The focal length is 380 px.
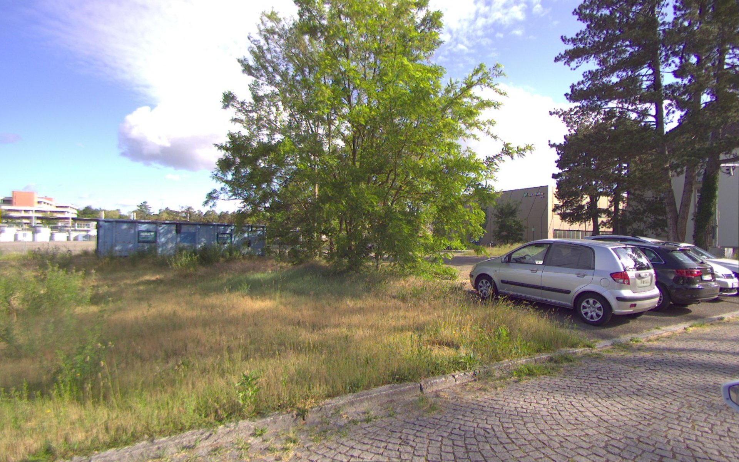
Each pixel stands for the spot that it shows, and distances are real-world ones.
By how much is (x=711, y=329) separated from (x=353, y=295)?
6.48m

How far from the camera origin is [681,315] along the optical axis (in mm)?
7703

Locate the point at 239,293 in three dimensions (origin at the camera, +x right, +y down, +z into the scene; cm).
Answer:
(-287, 125, 820)

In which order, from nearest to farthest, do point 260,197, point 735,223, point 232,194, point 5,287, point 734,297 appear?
point 5,287
point 734,297
point 232,194
point 260,197
point 735,223

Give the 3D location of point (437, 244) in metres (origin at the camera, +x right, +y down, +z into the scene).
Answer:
(1.66, 0.26, 9.70)

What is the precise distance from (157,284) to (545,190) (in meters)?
63.1

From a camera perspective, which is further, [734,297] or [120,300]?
[734,297]

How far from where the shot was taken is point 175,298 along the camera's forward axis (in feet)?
25.0

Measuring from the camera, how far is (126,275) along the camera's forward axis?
10921 mm

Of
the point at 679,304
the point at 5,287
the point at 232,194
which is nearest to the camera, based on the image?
the point at 5,287

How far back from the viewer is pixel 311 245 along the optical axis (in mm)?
13361

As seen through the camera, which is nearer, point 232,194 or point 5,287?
point 5,287

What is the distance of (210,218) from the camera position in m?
16.8

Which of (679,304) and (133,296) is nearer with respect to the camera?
(133,296)

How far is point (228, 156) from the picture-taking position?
1344 centimetres

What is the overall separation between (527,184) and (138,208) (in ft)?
200

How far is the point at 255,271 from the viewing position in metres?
10.6

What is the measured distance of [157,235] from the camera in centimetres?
1568

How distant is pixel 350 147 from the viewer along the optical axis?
1302 centimetres

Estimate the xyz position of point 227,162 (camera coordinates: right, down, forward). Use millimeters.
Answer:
(-4980, -2349, 13038)

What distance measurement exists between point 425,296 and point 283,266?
489 cm

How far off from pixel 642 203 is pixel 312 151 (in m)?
54.0

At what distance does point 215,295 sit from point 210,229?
389 inches
